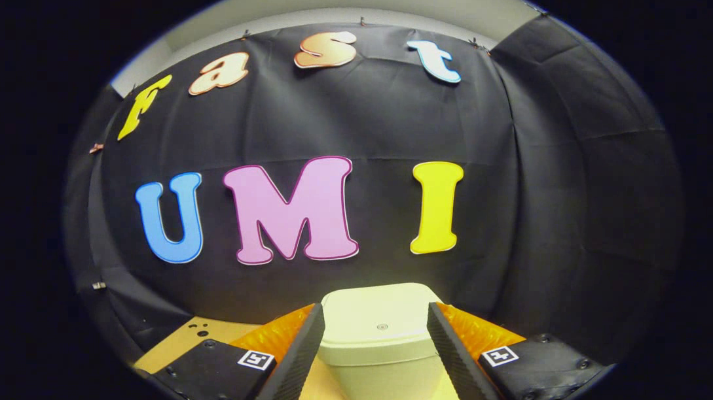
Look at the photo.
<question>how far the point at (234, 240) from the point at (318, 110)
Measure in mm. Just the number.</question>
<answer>457</answer>
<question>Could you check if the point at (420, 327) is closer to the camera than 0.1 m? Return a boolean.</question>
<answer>False</answer>
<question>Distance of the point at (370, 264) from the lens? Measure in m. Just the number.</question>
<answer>0.561</answer>
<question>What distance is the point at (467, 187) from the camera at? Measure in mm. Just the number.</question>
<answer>573</answer>
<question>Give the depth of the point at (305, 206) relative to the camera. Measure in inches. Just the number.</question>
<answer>20.4</answer>
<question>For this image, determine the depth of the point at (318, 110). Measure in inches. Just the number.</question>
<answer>20.1</answer>
